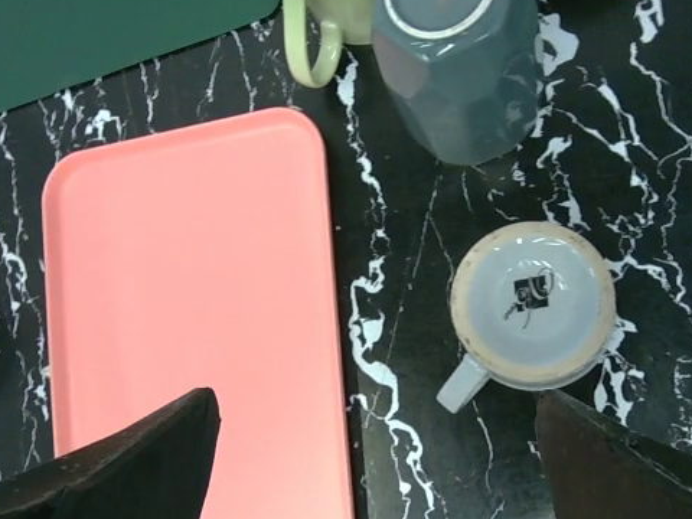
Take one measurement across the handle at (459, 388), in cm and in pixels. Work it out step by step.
Actual span: about 3.1 cm
Edges: (445, 408), (479, 363)
Apparent span = sqrt((479 - 445)^2 + (408 - 363)^2) = 56 px
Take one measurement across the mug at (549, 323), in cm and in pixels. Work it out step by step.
Actual span: about 8.6 cm
Edges: (451, 311), (611, 332)
Apparent span = sqrt((611 - 451)^2 + (332 - 311)^2) = 161 px
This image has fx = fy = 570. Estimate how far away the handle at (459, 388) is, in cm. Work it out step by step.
Distance = focal length * actual span / apparent span = 570 * 3.1 / 56 = 31.6 cm
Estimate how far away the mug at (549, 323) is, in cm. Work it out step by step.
Distance = focal length * actual span / apparent span = 570 * 8.6 / 161 = 30.4 cm
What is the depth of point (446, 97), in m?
0.255
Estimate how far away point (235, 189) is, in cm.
37.6
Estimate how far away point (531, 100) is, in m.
0.288
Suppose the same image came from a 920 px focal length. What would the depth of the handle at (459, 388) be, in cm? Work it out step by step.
Distance = focal length * actual span / apparent span = 920 * 3.1 / 56 = 50.9 cm
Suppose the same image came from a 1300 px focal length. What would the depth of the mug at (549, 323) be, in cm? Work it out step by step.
Distance = focal length * actual span / apparent span = 1300 * 8.6 / 161 = 69.4 cm
